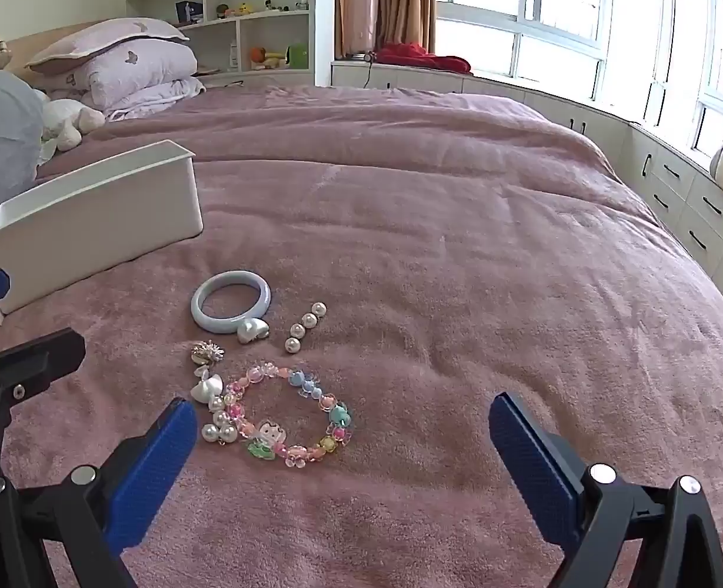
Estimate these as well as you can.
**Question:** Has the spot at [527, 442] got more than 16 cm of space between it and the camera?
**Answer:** No

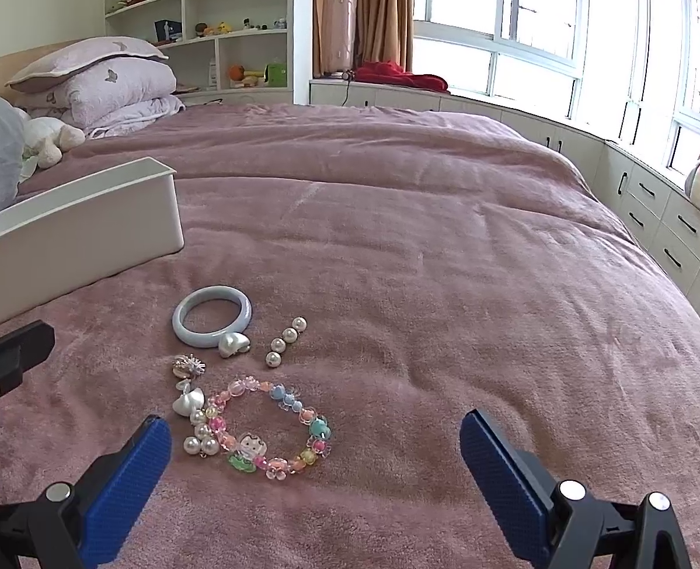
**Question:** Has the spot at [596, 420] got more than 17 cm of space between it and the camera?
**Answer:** Yes

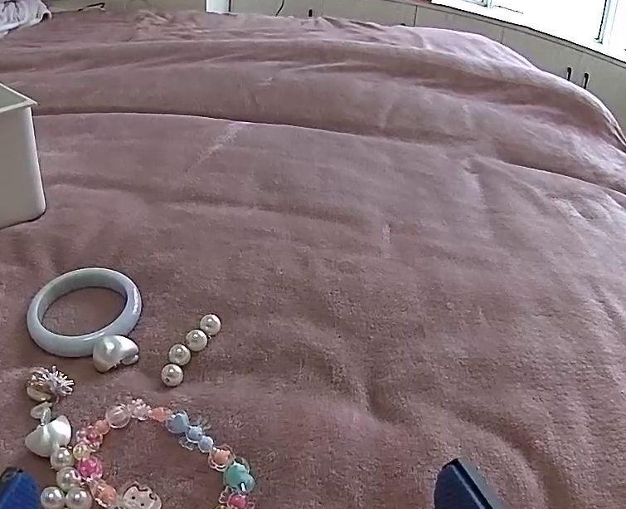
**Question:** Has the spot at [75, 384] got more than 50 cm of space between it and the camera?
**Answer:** No

